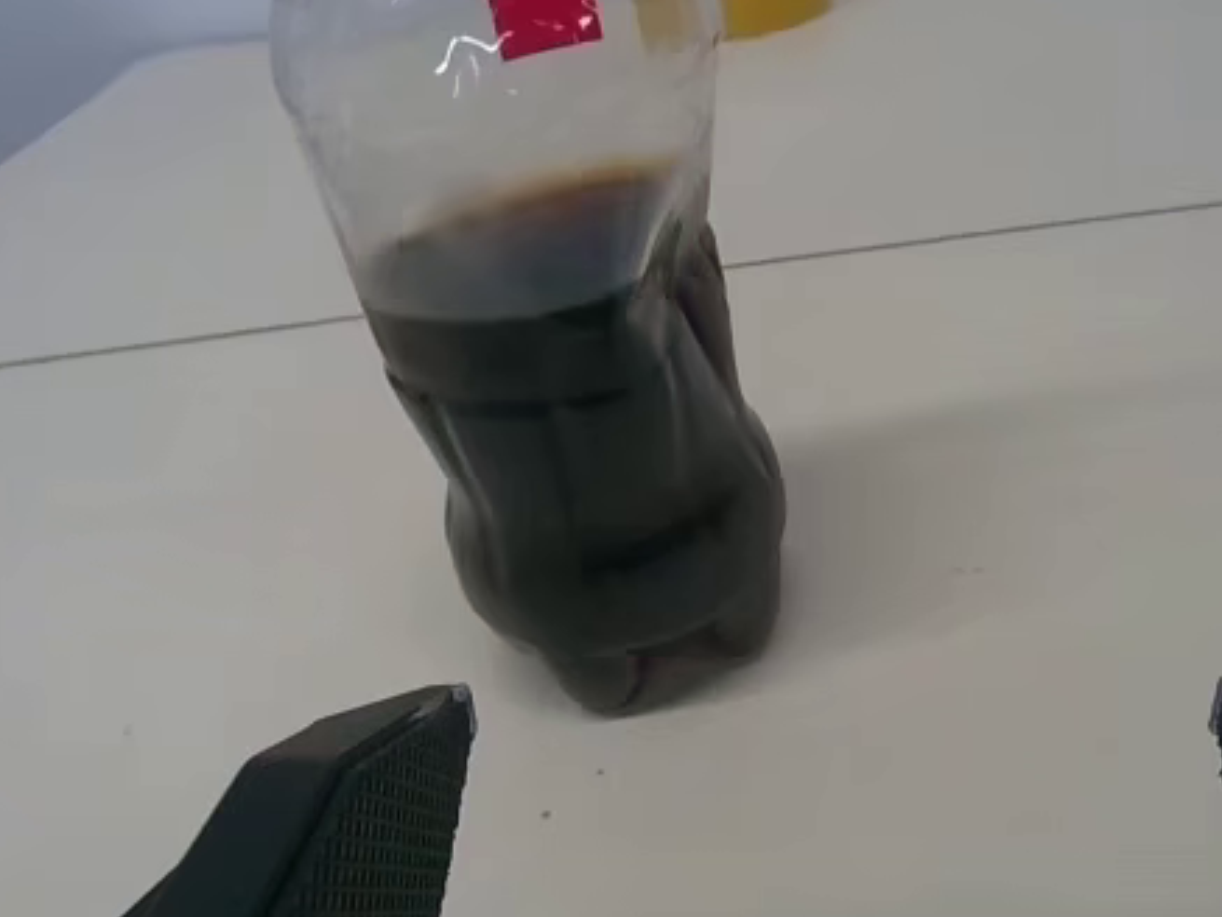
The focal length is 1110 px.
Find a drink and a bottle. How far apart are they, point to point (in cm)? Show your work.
Drink: at (613, 515), depth ≈ 16.1 cm
Bottle: at (566, 445), depth ≈ 15.2 cm
Offset in the image plane ≈ 1.0 cm
Depth offset = 16.1 − 15.2 = 0.9 cm
Straight-line distance = √(offset in the image plane² + depth offset²) = √(1.0² + 0.9²) = 1.3 cm
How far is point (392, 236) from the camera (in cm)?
13.5
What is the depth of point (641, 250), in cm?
14.0
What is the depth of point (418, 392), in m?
0.15
